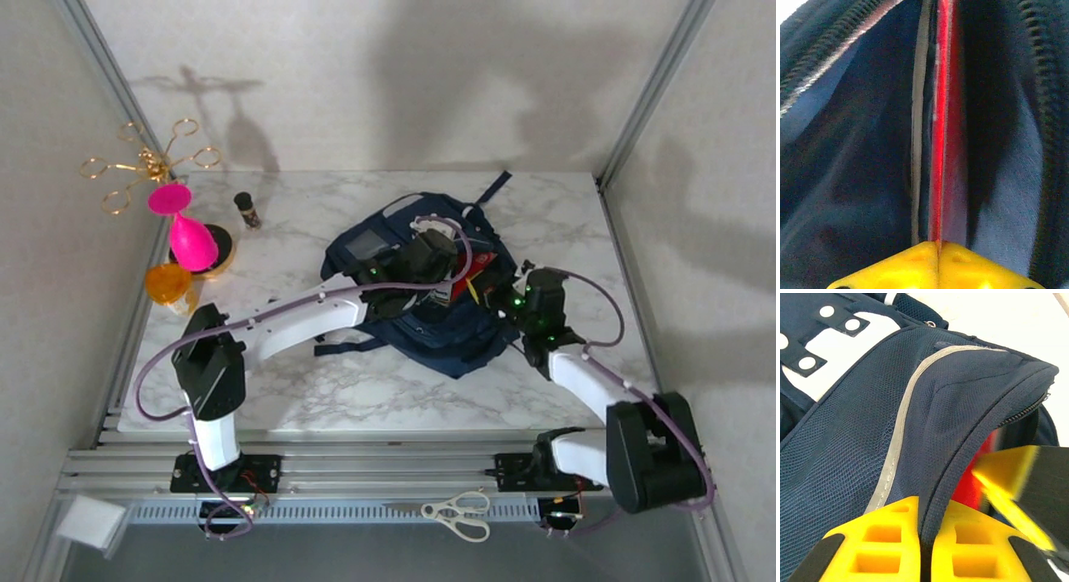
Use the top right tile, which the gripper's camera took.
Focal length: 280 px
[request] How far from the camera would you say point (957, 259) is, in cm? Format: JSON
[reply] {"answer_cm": 7.8}
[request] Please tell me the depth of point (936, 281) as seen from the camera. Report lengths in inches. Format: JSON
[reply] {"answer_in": 2.6}
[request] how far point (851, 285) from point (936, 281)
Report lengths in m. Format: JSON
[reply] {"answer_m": 0.020}
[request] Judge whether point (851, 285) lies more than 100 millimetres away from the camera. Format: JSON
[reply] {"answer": false}
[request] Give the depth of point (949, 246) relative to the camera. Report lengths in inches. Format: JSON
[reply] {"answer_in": 3.4}
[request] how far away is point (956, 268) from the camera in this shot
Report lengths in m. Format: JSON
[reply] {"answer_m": 0.072}
